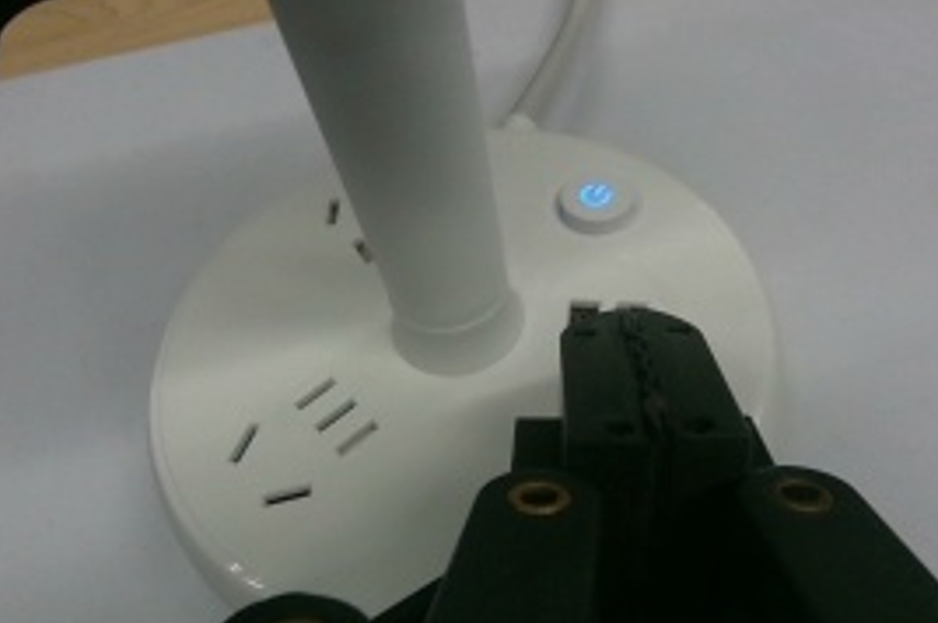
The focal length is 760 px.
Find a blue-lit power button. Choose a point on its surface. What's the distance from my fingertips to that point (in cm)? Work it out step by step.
Where the fingertips would meet: pixel (618, 400), depth: about 11.4 cm
Blue-lit power button: pixel (596, 201), depth: about 15.6 cm
Ahead = object depth - fingertip depth = 15.6 - 11.4 = 4.2 cm
Right of the fingertips: about -0.1 cm
Down from the fingertips: about -3.8 cm
Distance = sqrt(ahead^2 + right^2 + down^2) = sqrt(4.2^2 + (-0.1)^2 + (-3.8)^2) = 5.7 cm
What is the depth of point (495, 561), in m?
0.063
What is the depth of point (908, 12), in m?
0.242
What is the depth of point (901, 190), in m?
0.196
